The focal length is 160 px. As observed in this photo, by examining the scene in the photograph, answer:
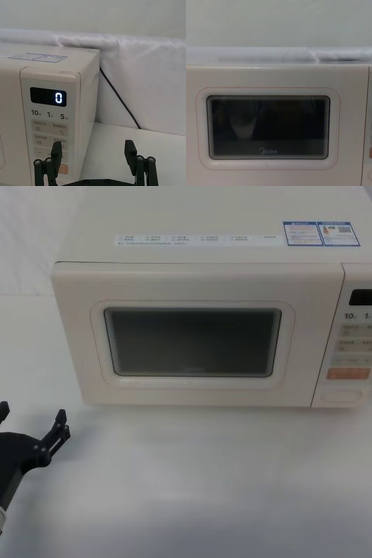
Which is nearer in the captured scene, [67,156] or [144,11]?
[67,156]

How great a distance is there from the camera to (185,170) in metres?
0.402

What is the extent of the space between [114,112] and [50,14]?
409mm

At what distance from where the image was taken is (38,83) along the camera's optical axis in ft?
0.689

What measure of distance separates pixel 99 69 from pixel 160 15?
0.264 m

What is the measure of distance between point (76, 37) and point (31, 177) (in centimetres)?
37.6

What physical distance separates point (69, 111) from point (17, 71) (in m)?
0.090

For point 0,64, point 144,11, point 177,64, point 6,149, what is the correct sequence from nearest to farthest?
point 0,64, point 6,149, point 177,64, point 144,11

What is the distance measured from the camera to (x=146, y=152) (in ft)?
1.474

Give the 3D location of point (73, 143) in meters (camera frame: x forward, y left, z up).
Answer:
(0.240, 0.030, -0.076)

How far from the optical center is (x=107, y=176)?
36.5 cm

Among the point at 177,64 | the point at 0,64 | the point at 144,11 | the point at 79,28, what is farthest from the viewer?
the point at 79,28

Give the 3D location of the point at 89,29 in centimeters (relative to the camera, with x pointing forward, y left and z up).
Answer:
(55.2, 1.2, 22.2)

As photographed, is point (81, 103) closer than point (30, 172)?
Yes

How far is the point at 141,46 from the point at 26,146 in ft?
1.244

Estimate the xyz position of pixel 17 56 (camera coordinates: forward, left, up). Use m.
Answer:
(0.284, 0.138, 0.067)

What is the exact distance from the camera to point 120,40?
0.453 meters

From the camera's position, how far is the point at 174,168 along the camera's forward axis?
0.403m

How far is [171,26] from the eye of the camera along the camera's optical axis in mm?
514

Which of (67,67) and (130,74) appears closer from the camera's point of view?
(67,67)

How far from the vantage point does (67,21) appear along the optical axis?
0.553 meters

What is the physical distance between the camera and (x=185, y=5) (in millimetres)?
489

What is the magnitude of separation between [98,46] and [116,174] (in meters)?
0.343
